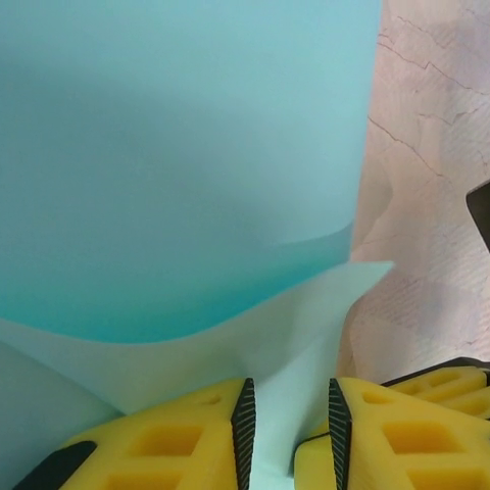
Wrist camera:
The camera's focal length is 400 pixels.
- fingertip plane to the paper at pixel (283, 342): 1cm
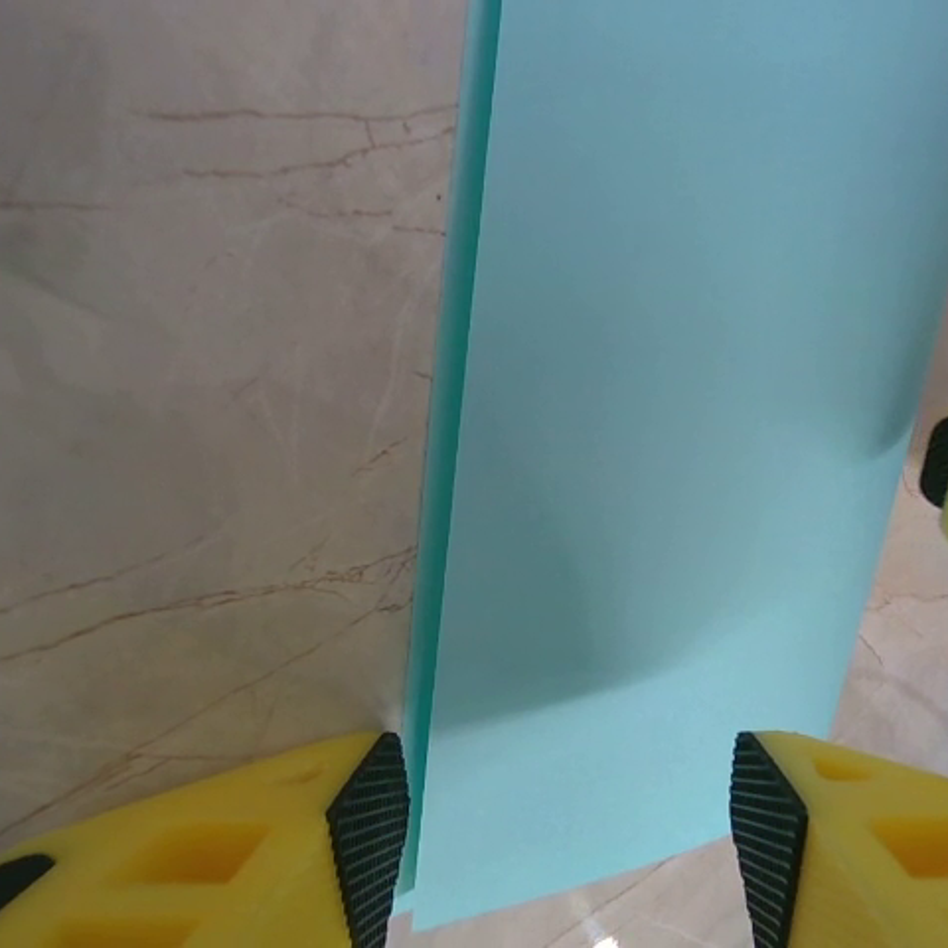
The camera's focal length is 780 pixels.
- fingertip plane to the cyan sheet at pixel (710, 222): 4cm
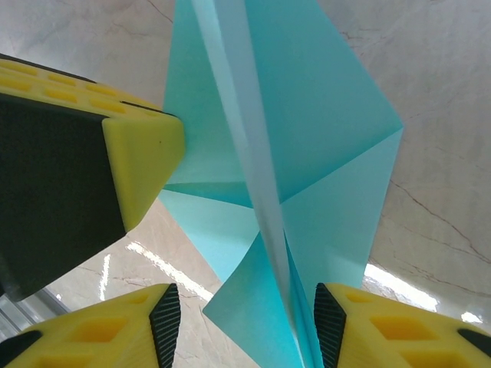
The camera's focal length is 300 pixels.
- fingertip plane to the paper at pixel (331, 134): 3cm
